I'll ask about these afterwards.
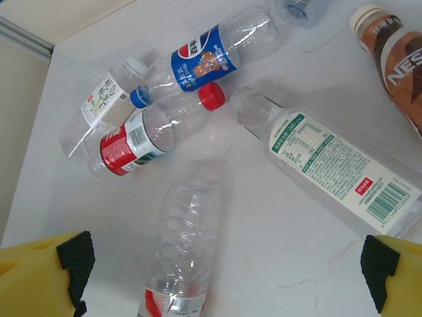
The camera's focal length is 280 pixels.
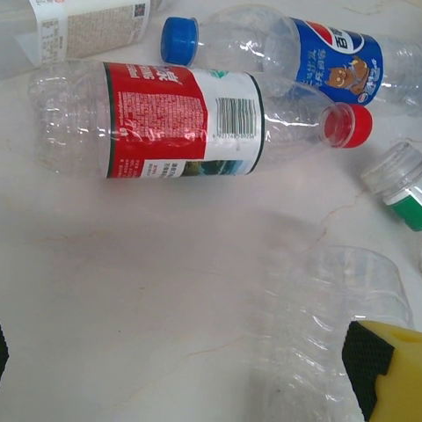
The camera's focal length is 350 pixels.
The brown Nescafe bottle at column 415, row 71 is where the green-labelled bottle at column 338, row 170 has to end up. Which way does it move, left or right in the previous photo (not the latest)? right
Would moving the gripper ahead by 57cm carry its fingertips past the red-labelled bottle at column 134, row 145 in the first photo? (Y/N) Y.
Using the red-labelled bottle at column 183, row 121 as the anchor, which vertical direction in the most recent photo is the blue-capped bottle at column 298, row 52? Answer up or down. up
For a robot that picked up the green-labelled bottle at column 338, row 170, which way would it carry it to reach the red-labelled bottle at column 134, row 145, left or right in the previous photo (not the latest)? left
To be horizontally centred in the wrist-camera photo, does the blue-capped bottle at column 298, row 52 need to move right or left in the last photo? left
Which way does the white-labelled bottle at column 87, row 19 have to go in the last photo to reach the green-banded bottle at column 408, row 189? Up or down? down
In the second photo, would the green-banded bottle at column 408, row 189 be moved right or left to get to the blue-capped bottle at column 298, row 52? left
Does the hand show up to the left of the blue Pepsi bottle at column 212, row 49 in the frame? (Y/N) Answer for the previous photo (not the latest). N.
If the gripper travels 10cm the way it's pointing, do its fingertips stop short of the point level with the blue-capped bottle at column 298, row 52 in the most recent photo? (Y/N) Y.
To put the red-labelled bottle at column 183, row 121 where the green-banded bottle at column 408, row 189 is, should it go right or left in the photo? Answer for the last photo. right
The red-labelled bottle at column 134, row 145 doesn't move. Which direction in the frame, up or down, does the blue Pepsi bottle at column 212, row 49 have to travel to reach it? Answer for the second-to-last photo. down
